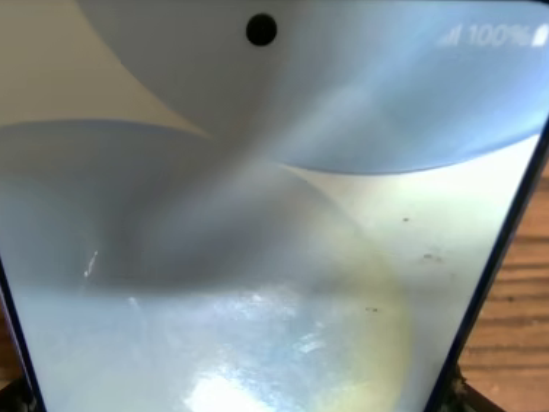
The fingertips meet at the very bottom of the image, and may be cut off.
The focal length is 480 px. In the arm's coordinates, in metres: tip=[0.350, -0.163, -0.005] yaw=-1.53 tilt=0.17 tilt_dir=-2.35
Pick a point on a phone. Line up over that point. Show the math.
Phone: at (251, 144)
Spot straight below the gripper: (210, 401)
Offset right in the image ≈ 0.005 m
Offset up in the image ≈ 0.055 m
Image right, in the arm's axes = (cos(yaw), sin(yaw)) = (cos(-1.53), sin(-1.53)) = (0.041, -0.999)
Image up, in the arm's axes = (-sin(yaw), cos(yaw)) = (0.999, 0.041)
Move = offset right × image right + offset up × image up = 0.005 × (0.041, -0.999) + 0.055 × (0.999, 0.041) = (0.055, -0.003) m
New position = tip + move = (0.350, -0.163) + (0.055, -0.003) = (0.405, -0.166) m
Length of the move = √(0.055² + (-0.003)²) = 0.055 m
Lined up before moving (within 0.02 m)? 0.055 ≥ 0.02, so no
